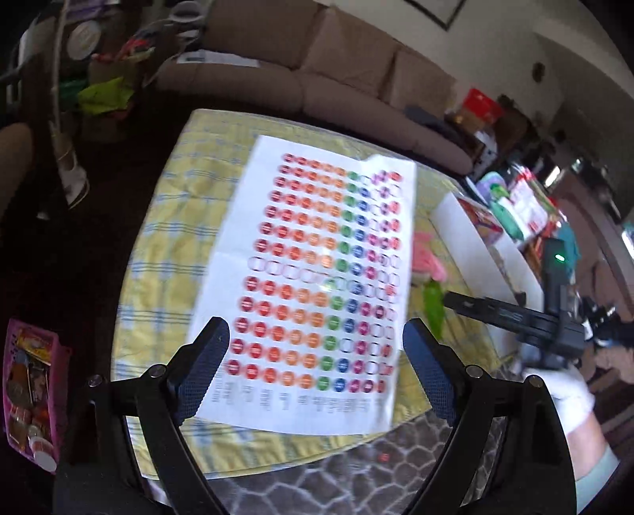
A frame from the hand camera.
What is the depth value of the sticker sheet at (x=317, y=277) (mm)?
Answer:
191
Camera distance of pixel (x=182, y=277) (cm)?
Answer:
18.8
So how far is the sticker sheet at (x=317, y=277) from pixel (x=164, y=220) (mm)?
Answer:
164
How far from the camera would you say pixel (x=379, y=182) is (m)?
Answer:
0.221
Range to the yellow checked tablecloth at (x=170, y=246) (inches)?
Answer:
7.9
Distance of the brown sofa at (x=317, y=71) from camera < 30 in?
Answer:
No.
